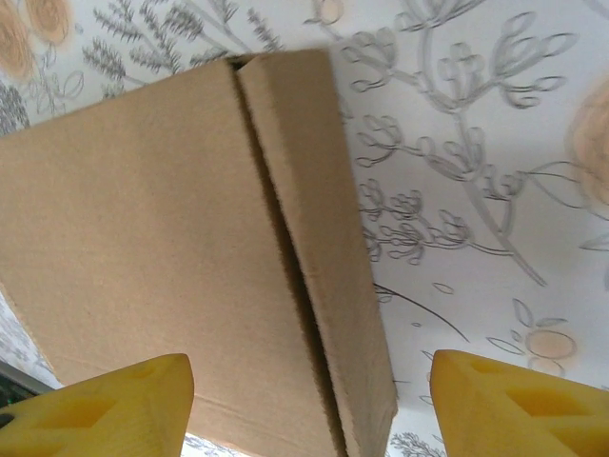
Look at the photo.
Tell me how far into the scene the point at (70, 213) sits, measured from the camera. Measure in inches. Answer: 5.4
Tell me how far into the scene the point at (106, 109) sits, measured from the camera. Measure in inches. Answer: 4.1
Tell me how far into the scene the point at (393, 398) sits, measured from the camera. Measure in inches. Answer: 6.0
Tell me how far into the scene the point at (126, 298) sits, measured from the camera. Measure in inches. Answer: 5.6
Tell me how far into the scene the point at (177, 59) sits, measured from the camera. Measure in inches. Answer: 5.4
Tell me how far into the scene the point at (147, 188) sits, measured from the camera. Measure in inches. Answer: 4.3
